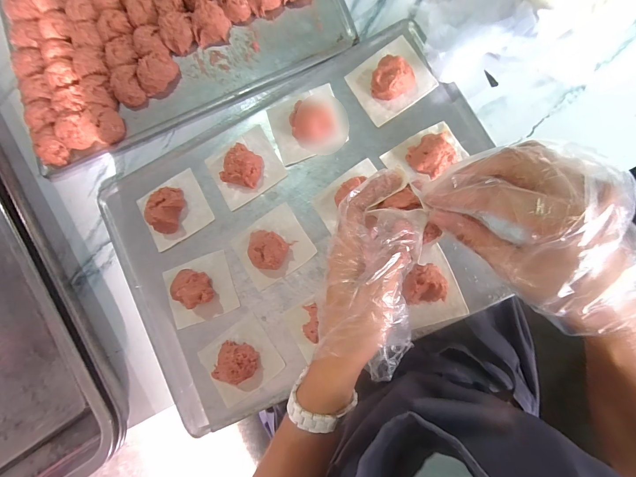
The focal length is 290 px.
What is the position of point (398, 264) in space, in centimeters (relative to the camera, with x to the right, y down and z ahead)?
(5.5, 1.8, 19.8)

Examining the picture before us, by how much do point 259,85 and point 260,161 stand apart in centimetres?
10.1

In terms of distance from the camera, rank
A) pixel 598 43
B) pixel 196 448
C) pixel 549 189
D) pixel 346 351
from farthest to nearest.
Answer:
pixel 196 448
pixel 598 43
pixel 346 351
pixel 549 189

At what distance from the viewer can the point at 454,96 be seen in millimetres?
331

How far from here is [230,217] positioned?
0.366 m

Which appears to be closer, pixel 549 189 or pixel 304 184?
pixel 549 189

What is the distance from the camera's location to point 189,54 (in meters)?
0.388

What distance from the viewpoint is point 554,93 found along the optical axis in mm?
319

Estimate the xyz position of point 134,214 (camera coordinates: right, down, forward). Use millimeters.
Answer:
(-239, -31, 380)

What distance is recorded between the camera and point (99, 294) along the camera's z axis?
384 millimetres

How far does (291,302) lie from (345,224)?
0.532 ft

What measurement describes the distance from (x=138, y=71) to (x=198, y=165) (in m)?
0.140

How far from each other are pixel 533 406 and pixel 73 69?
0.742 metres

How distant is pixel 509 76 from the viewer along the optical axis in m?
0.325

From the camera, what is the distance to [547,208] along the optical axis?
14.9cm

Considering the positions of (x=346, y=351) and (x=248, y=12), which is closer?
(x=346, y=351)

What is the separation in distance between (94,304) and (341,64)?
0.441 metres

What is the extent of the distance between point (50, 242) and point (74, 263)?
0.048 meters

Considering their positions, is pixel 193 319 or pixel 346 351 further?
pixel 193 319

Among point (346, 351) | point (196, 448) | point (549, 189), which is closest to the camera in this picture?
point (549, 189)

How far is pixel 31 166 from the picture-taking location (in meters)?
0.416

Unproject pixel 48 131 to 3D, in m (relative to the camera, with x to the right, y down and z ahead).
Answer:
(-0.352, -0.140, 0.381)

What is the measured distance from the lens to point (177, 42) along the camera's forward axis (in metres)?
0.378
